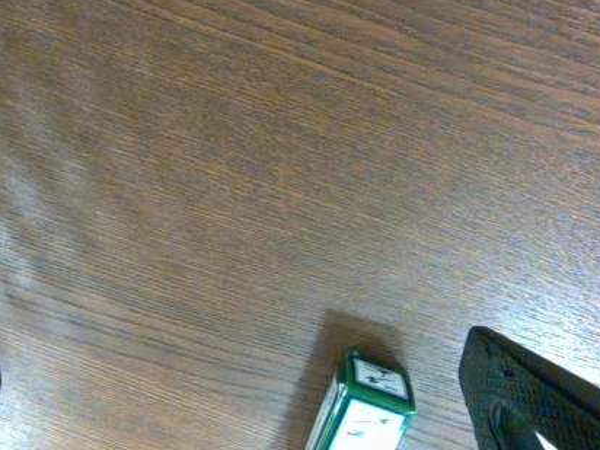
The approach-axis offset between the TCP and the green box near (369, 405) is 3 inches.
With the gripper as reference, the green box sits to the right.
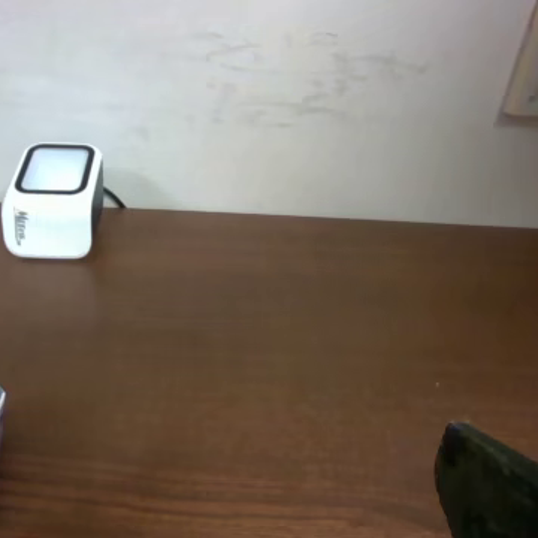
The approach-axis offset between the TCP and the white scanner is 15 inches.
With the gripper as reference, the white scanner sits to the left.
